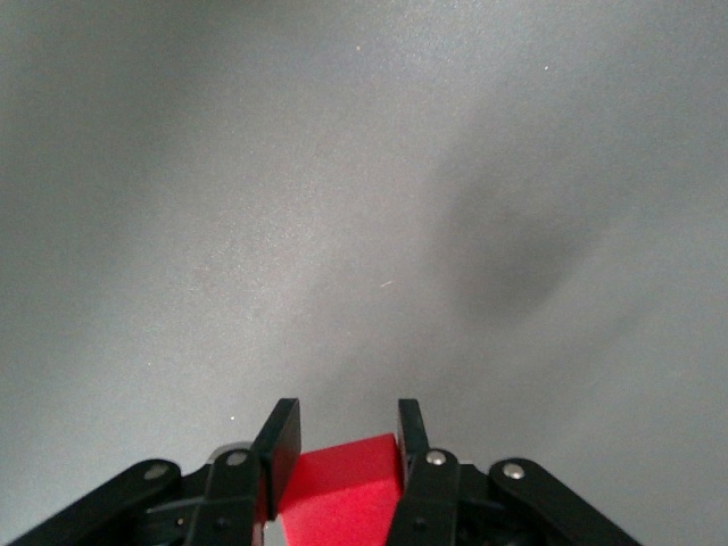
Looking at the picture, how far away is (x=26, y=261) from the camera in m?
0.28

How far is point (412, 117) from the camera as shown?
221mm

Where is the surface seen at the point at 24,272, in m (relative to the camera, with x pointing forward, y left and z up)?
(0.281, 0.221, 0.001)

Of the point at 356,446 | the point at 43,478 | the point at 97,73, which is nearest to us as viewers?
the point at 356,446

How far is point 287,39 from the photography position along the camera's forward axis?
22.0 centimetres

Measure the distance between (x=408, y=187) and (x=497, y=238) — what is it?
0.175 ft

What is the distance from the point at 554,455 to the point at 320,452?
6.76 inches

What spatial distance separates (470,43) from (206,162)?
5.92 inches

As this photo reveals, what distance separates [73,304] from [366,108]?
22.3 cm

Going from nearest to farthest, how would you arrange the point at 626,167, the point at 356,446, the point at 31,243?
the point at 356,446 < the point at 626,167 < the point at 31,243

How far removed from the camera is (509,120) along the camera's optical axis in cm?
21.4

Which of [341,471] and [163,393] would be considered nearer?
[341,471]

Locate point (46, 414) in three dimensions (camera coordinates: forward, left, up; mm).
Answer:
(309, 227, -99)

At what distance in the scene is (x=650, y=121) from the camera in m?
0.20

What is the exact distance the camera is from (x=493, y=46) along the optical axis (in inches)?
8.15

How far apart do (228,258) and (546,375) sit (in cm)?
19.3

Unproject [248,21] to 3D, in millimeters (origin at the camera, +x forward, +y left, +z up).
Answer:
(221, 60, 129)

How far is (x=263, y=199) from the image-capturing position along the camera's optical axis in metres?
0.24

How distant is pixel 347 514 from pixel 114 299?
8.72 inches

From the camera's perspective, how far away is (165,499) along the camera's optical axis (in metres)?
0.10

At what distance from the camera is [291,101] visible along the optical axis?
228mm

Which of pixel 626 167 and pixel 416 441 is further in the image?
pixel 626 167

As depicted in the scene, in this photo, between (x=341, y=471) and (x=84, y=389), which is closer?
(x=341, y=471)
